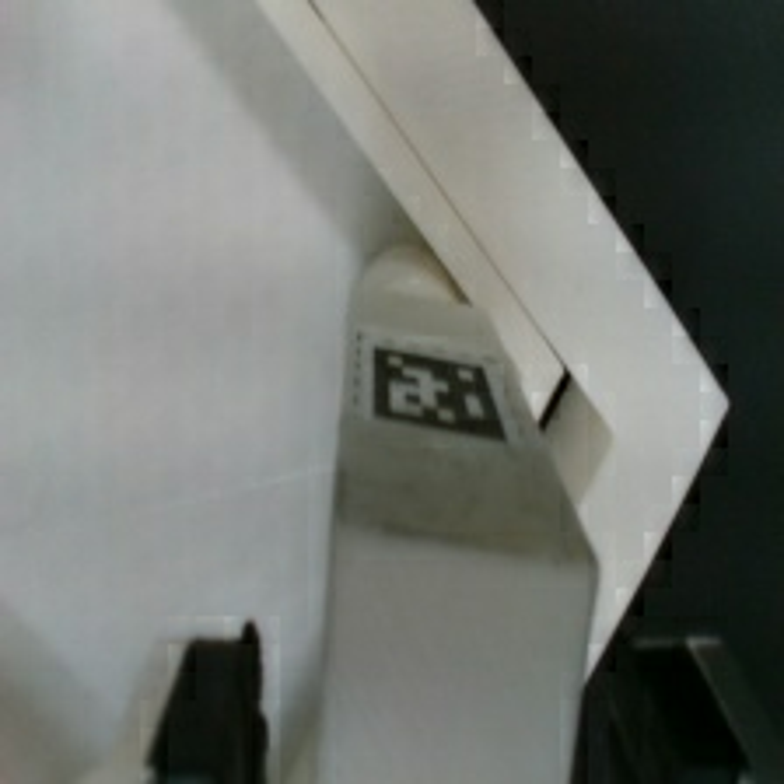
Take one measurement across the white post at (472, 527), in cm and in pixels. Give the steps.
Real size ≈ 2.9 cm
Edge pixels: (337, 510), (587, 542)
Size in pixels = √((587 - 337)² + (542 - 510)²) = 252 px
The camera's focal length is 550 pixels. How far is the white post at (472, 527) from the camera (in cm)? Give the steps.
Distance = focal length × real size / size in pixels = 550 × 2.9 / 252 = 6.3 cm
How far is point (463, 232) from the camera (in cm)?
12.1
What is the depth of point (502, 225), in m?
0.12
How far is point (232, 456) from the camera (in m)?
0.16
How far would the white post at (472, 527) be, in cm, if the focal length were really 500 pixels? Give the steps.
Distance = focal length × real size / size in pixels = 500 × 2.9 / 252 = 5.8 cm
